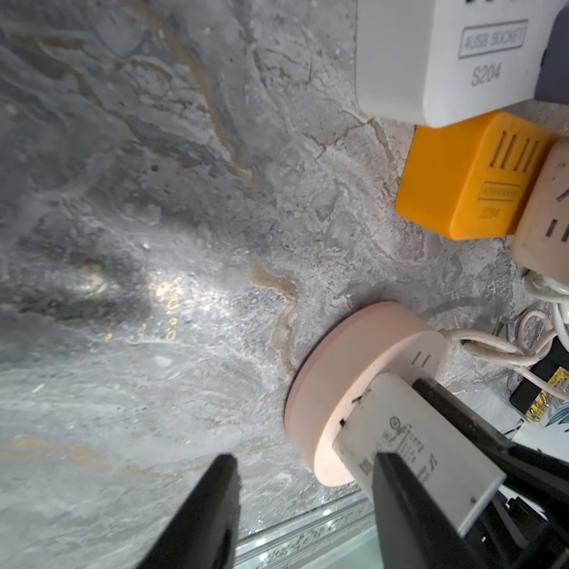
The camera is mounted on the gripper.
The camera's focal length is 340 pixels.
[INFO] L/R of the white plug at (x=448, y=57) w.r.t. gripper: Right
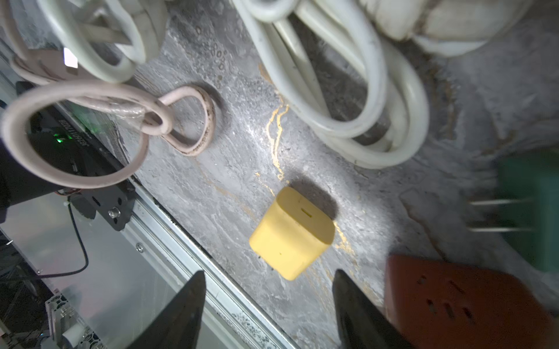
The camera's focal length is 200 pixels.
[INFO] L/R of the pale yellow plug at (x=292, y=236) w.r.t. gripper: Right
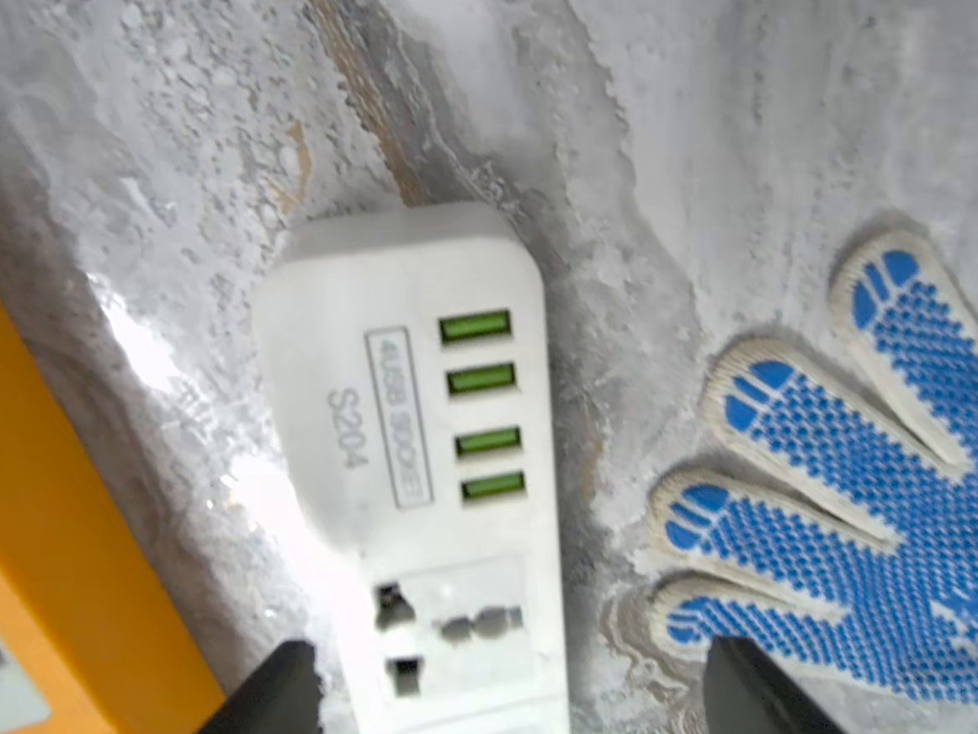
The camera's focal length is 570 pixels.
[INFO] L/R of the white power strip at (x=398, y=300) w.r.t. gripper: Left
